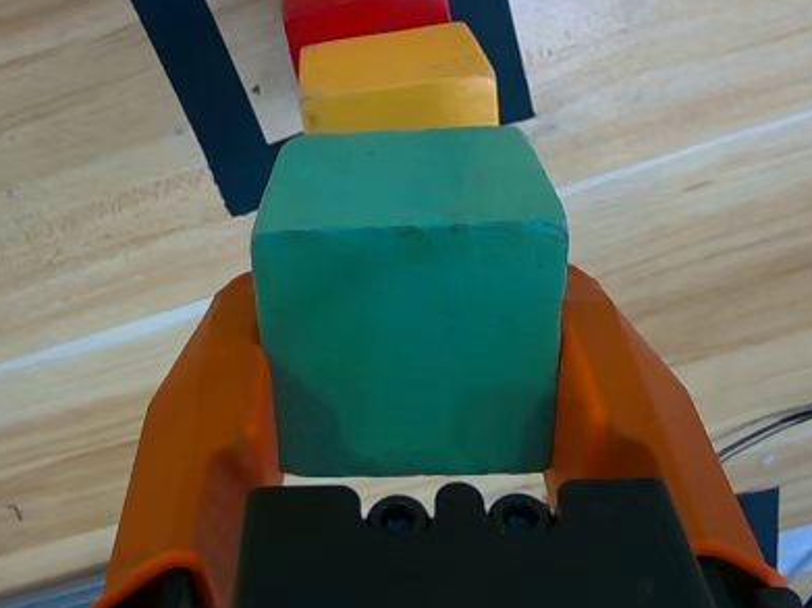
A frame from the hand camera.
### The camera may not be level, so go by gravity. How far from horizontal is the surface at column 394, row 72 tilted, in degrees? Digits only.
87

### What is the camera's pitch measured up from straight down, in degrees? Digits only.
36

